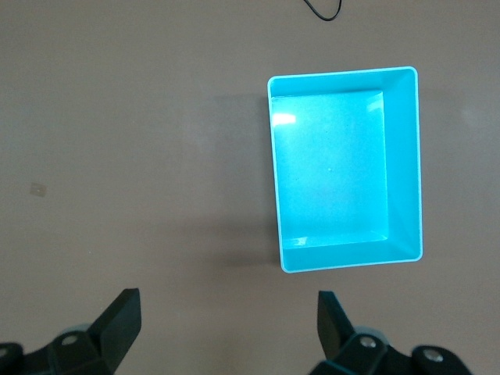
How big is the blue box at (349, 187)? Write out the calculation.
True size ≈ 32.6 cm
Endpoints: (341, 72), (356, 266)
Size in the image = √((356 - 341)² + (266 - 72)²) = 195 px
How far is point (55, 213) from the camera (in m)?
0.585
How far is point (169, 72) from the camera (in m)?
0.567
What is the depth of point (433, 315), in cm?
62.1
